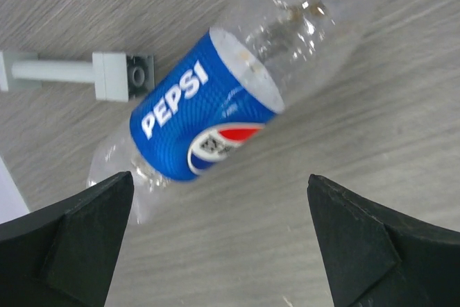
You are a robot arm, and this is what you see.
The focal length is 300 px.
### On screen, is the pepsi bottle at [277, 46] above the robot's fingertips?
Yes.

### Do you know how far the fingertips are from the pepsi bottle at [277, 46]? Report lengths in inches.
2.8 inches.

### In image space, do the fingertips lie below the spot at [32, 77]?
Yes.

